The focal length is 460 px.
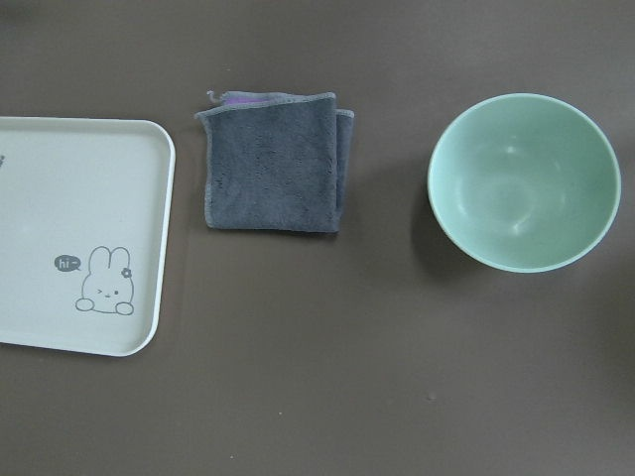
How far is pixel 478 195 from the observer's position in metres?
0.386

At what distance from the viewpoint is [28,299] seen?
44.7 cm

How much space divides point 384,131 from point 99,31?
0.311m

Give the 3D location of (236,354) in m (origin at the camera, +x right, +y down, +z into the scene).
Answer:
(-0.073, 0.106, 0.411)

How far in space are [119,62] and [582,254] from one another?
45.2cm

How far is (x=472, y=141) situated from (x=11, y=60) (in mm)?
475

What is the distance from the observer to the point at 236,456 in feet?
1.314

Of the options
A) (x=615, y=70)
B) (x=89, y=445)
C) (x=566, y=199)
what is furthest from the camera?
(x=89, y=445)

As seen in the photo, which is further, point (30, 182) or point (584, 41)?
point (30, 182)

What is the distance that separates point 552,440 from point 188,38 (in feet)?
1.592

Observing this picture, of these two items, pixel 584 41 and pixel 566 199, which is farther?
pixel 584 41

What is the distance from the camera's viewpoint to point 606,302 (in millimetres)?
370

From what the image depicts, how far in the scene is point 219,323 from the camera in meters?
0.416

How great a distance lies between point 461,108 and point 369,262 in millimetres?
158

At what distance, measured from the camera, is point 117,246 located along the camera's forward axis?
43.8cm

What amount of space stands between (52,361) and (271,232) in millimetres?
246

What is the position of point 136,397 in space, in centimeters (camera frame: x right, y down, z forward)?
(-16.7, 14.7, 42.0)

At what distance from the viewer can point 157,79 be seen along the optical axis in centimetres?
45.3

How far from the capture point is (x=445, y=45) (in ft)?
1.352

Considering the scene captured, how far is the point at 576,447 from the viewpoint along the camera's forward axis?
36.1 centimetres

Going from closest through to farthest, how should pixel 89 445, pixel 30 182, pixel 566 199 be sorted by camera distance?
pixel 566 199 → pixel 89 445 → pixel 30 182

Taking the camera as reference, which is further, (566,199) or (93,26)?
(93,26)

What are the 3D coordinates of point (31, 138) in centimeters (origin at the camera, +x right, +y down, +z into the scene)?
(-29.3, -10.0, 46.6)
